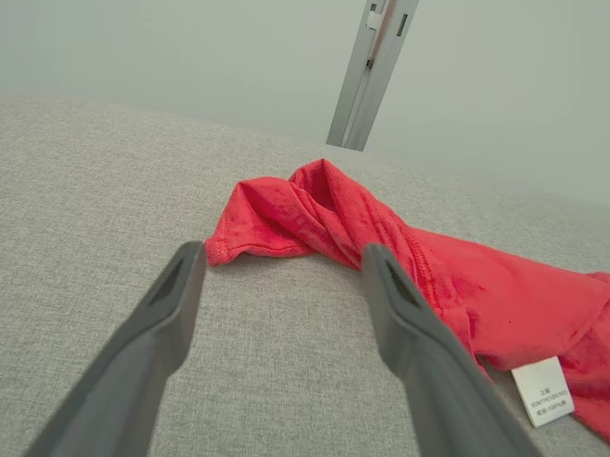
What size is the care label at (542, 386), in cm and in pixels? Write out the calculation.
Real span ≈ 3.1 cm
Edges: (534, 363), (554, 418)
Span in pixels = √((554 - 534)² + (418 - 363)²) = 59 px
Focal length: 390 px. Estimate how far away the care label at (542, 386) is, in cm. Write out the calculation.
Distance = focal length · real span / span in pixels = 390 · 3.1 / 59 = 20.5 cm
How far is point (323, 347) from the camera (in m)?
0.218
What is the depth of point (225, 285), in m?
0.238
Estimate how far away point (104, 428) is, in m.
0.060
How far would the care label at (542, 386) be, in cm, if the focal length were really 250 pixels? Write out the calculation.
Distance = focal length · real span / span in pixels = 250 · 3.1 / 59 = 13.1 cm
